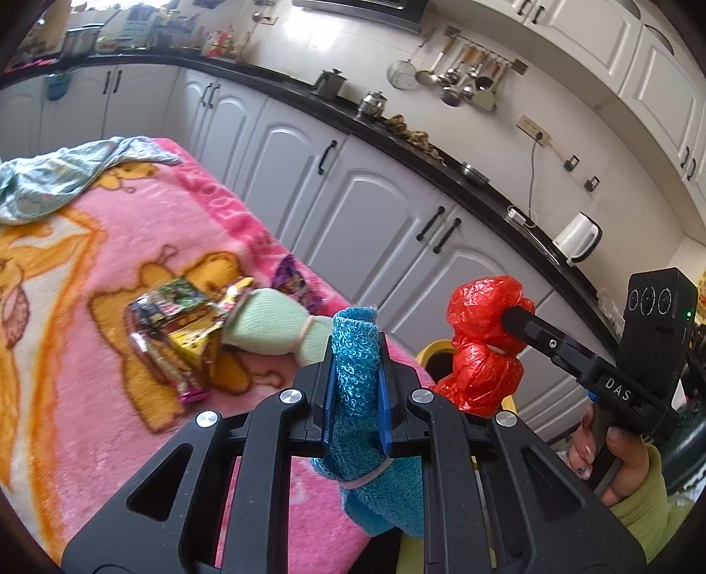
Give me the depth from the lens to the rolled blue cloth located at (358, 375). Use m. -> around 0.092 m
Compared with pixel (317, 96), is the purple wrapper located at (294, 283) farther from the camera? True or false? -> false
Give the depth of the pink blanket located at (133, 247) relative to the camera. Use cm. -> around 25.5 cm
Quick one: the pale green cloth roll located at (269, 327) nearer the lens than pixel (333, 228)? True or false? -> true
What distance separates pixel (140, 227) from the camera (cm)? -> around 28.3 cm
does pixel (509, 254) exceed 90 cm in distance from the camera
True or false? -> false
